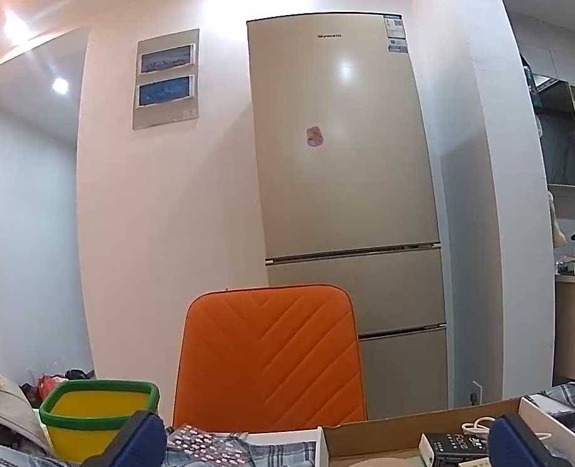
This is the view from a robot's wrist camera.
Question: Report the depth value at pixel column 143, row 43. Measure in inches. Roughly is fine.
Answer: It's about 66 in away.

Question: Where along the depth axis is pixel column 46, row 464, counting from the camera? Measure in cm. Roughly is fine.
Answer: Roughly 17 cm.

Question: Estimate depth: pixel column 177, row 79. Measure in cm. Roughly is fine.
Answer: I'd estimate 166 cm.

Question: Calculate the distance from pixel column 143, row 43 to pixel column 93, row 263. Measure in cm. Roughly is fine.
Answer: Close to 110 cm.

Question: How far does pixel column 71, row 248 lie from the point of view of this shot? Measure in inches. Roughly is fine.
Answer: It's 126 in away.

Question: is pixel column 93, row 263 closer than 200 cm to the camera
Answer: Yes

